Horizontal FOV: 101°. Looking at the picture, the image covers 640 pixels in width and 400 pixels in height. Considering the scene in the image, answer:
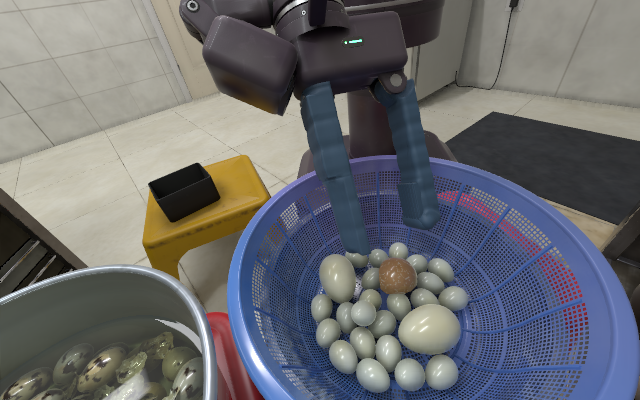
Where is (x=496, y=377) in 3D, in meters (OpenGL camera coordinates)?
(0.146, -0.147, -0.216)

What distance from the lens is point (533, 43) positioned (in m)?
1.432

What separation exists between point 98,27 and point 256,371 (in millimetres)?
2513

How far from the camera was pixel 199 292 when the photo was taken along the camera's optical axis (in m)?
0.765

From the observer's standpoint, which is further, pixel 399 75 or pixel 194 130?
pixel 194 130

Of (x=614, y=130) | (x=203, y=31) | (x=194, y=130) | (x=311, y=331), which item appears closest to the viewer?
(x=203, y=31)

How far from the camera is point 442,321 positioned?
0.228m

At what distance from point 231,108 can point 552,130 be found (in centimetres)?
198.0

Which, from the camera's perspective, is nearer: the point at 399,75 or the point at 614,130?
the point at 399,75

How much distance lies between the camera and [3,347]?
20.1 centimetres

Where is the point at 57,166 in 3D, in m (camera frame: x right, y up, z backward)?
(-1.593, 0.203, -1.589)

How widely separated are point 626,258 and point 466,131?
2.869 feet

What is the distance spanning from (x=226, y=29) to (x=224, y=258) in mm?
780

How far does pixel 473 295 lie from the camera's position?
0.277 metres

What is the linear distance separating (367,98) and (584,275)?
58.1cm

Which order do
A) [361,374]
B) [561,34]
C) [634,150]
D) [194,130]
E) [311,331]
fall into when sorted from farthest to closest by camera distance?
[194,130]
[561,34]
[634,150]
[311,331]
[361,374]

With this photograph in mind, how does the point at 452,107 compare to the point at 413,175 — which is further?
the point at 452,107

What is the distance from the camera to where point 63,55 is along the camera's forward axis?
5.625ft

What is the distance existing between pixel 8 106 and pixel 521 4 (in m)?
3.078

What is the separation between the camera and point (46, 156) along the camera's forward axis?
173.7cm

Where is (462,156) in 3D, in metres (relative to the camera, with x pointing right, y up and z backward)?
(0.614, 0.188, -1.129)

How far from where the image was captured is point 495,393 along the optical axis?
18.9 cm

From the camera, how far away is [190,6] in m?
0.195
